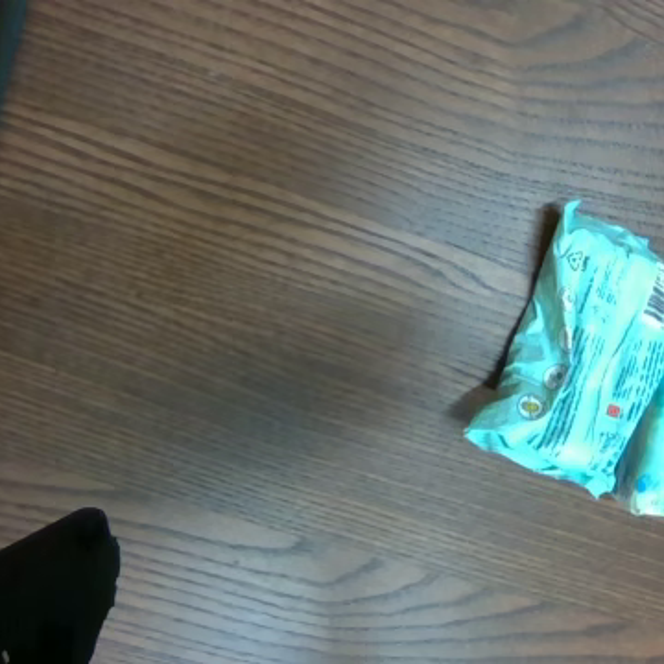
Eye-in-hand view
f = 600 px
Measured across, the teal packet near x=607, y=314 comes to 2.7 inches.
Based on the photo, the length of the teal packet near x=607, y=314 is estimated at 4.7 inches.
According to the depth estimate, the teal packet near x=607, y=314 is 10.7 inches from the camera.
